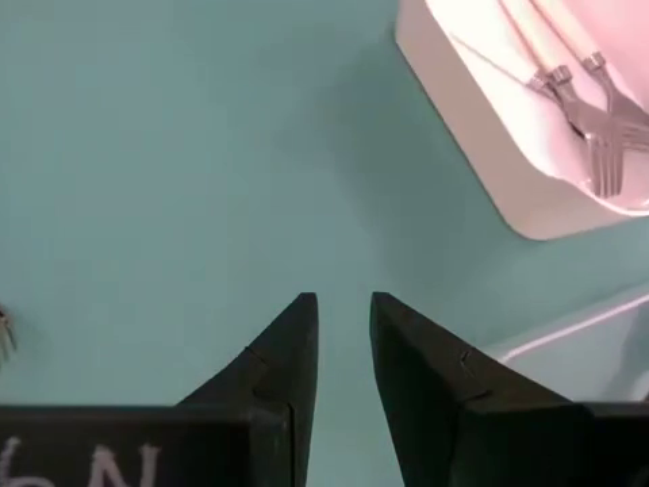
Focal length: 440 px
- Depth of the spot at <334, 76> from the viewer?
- 286 millimetres from the camera.
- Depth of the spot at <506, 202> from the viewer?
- 255 millimetres from the camera.
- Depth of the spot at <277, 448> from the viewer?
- 41 millimetres from the camera.
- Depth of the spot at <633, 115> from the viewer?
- 281 millimetres from the camera.
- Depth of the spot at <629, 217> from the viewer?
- 186 millimetres from the camera.
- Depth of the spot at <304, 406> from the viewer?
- 69 millimetres from the camera.
